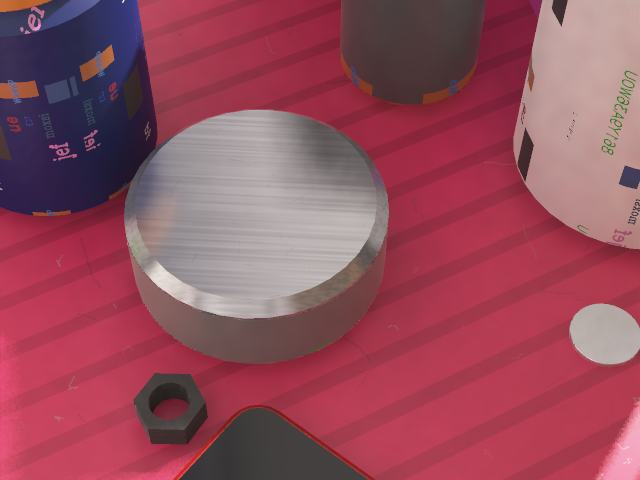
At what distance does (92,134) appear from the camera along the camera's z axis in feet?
1.246

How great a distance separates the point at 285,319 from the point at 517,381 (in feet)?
0.260

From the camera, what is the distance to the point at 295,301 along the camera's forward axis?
13.81 inches

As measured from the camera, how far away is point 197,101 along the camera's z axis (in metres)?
0.444

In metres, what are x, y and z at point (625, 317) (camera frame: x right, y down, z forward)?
(0.101, 0.026, 0.385)

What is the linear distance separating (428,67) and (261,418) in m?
0.146

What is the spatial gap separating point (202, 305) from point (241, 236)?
1.03 inches

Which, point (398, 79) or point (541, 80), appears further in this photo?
point (398, 79)

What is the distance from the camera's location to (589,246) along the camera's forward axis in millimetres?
405

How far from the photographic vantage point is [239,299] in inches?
13.75

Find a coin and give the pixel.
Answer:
(605, 335)

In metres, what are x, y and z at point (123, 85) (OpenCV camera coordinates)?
(-0.064, -0.050, 0.378)

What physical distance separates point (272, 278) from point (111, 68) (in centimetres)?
8.4

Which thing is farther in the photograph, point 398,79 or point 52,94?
point 398,79

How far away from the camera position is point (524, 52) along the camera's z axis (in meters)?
0.461

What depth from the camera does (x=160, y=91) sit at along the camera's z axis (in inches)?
17.61

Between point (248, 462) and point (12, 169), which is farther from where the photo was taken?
point (12, 169)

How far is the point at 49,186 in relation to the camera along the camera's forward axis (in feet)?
1.284
